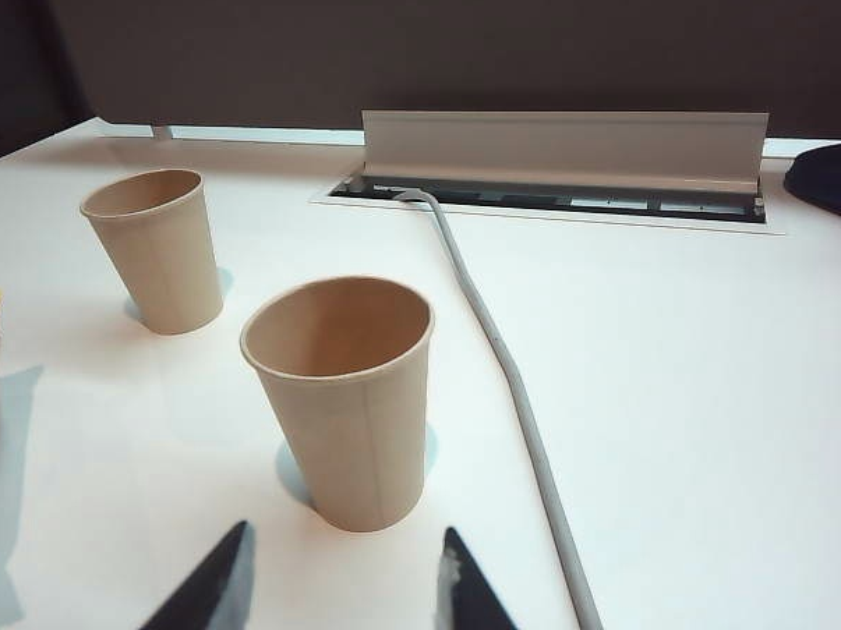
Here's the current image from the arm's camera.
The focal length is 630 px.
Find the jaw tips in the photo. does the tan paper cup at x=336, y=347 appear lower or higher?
higher
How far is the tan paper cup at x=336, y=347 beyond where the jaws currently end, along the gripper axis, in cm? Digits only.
17.3
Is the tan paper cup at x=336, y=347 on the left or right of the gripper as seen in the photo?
left
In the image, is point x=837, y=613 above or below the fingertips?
below
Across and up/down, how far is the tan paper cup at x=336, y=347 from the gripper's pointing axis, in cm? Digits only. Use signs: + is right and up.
[-2.5, -9.2]
